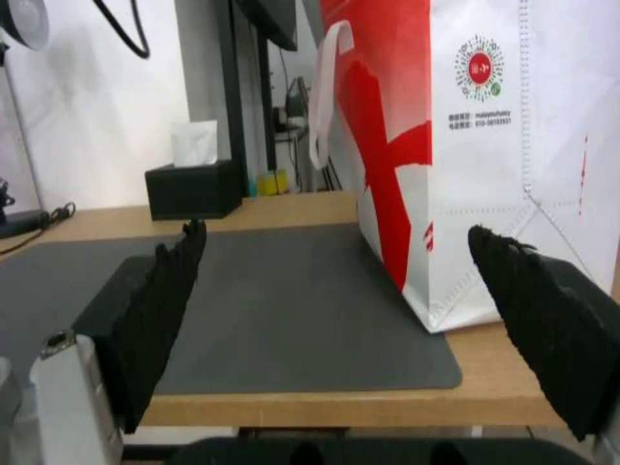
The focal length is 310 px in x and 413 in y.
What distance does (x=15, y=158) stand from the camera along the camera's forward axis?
940 mm

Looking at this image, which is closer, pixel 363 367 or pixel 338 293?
pixel 363 367

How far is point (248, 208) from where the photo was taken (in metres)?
0.817

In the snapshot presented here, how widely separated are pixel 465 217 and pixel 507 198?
0.042 m

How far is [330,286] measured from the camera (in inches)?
17.48

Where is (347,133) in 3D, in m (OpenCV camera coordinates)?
(0.045, -0.094, 0.387)

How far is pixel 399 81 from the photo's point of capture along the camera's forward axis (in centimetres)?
30.7

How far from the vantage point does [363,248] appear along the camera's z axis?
54.6 cm

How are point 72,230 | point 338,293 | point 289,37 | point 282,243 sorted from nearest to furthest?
point 338,293, point 282,243, point 72,230, point 289,37

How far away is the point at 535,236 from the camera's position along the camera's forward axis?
310 mm

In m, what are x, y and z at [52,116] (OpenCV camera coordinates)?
(-0.774, -0.268, 0.936)

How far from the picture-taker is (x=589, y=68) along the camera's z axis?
28.7 centimetres

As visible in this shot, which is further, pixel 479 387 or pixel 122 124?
pixel 122 124

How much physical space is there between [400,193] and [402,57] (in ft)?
0.325

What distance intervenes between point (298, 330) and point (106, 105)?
88.1cm

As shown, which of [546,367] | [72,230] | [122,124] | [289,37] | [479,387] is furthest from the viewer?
[289,37]

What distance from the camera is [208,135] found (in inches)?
31.53

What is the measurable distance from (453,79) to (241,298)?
323 mm

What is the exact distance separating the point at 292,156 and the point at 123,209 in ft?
4.101

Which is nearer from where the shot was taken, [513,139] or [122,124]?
[513,139]

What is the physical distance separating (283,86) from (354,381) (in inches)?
109.22

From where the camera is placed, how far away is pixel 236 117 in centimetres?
98.8

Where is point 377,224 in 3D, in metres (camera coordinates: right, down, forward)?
(0.078, -0.009, 0.370)
